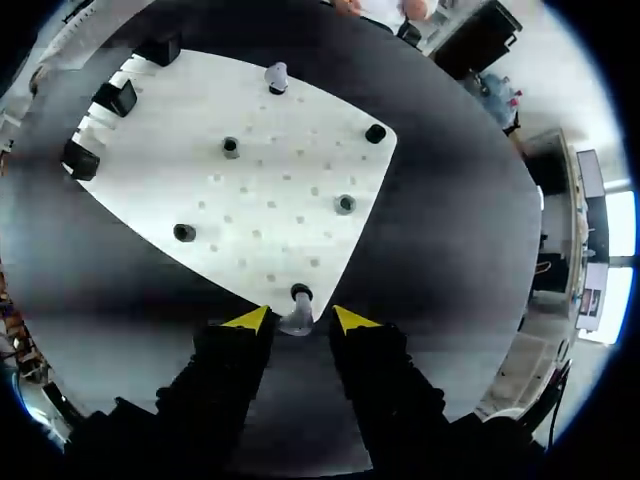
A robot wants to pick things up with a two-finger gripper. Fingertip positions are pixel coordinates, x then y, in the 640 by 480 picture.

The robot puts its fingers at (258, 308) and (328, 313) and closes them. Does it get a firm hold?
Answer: Yes

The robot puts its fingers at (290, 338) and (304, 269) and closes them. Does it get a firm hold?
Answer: Yes

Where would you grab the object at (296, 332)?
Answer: [[271, 286], [321, 319]]

